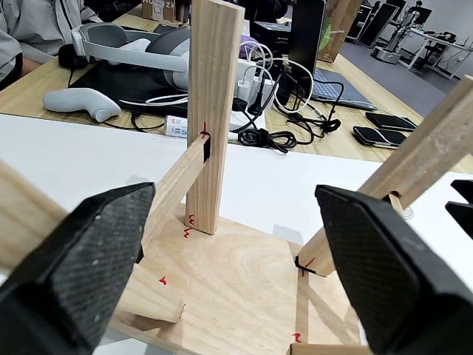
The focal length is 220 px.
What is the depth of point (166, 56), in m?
0.44
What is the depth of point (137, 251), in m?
0.08
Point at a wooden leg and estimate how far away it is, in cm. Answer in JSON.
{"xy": [216, 32], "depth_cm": 15.3}
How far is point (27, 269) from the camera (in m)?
0.05
